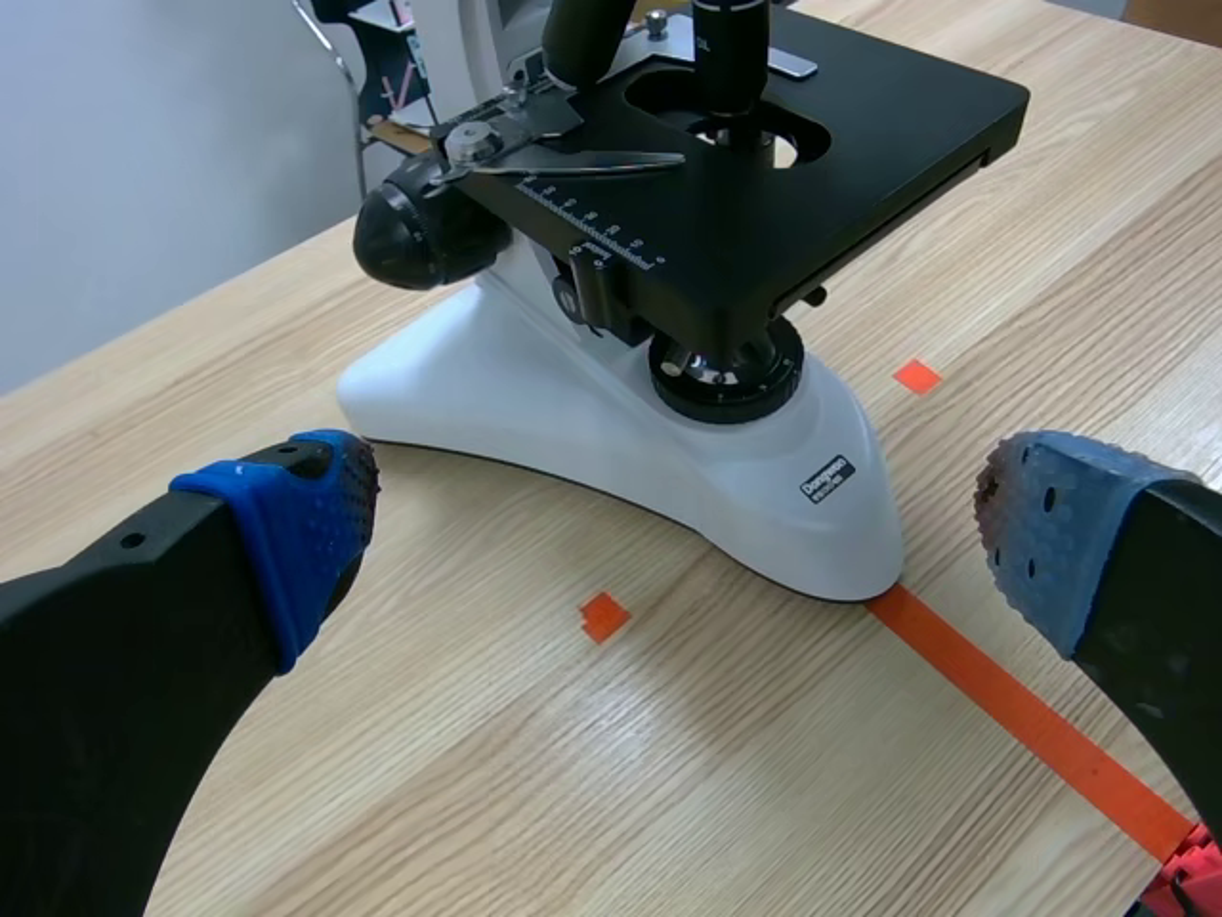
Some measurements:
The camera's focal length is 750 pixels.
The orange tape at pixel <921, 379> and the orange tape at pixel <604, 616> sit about 21.3 centimetres from each other.
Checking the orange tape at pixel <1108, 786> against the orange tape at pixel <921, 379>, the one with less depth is the orange tape at pixel <1108, 786>.
